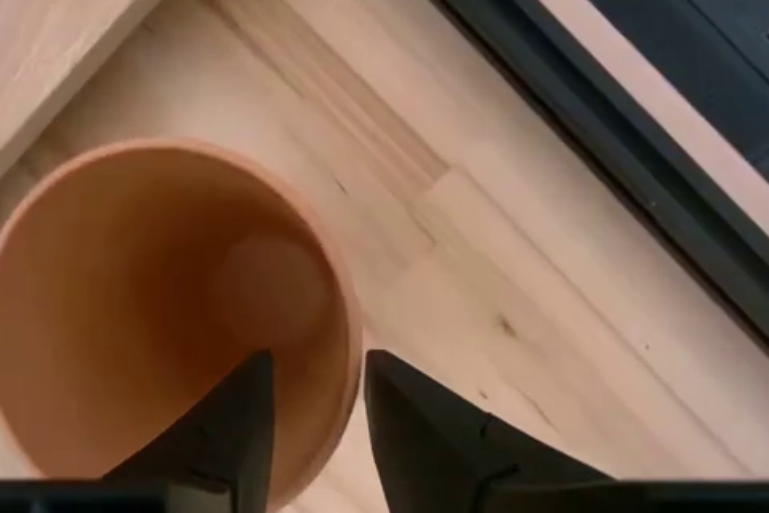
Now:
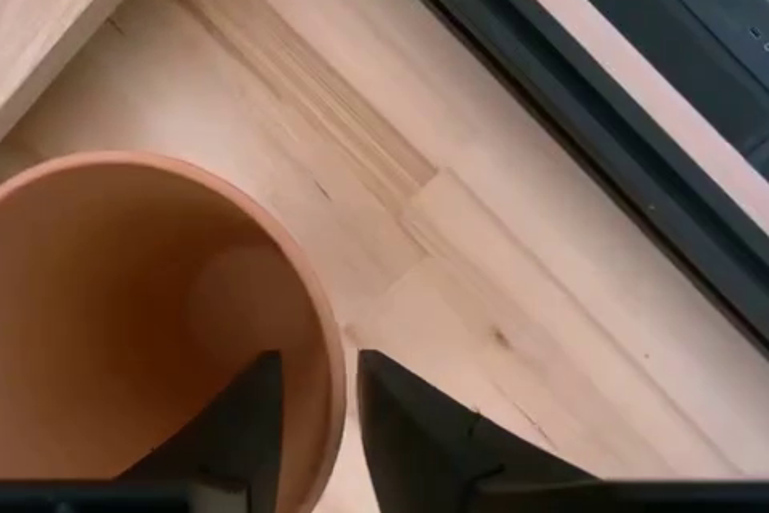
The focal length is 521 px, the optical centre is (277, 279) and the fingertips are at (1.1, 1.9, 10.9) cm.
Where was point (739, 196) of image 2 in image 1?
[740, 198]
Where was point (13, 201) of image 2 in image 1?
[54, 190]
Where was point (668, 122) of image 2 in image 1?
[670, 124]
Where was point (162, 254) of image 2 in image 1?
[192, 237]
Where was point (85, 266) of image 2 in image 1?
[126, 246]
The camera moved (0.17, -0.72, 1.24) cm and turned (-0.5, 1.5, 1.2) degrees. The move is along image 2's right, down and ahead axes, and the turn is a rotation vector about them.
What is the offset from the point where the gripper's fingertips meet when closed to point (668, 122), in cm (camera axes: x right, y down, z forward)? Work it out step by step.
Same point in image 1: (670, 124)
Lens distortion: small
Corrected for the turn = (670, 124) rotated by (0.5, -1.5, -1.2) degrees = (647, 114)
Parallax in x = 647 - 668 = -21 px
Pixels from centre = 647 - 277 = 370 px
Depth = (focal length * move right - pixels from centre * move ahead) / parallax = (521 * 0.17 - 370 * 1.24) / (-21) = (88.57 - 458.8) / (-21) = -370.23 / (-21) = 17.6 cm
Right of the camera ≈ 13.4 cm
Down from the camera ≈ -5.4 cm
Offset = (right, down, depth) - fingertips = (13.4, -5.4, 17.6) - (1.1, 1.9, 10.9) = (12.3, -7.3, 6.7) cm
Between the fingers? no
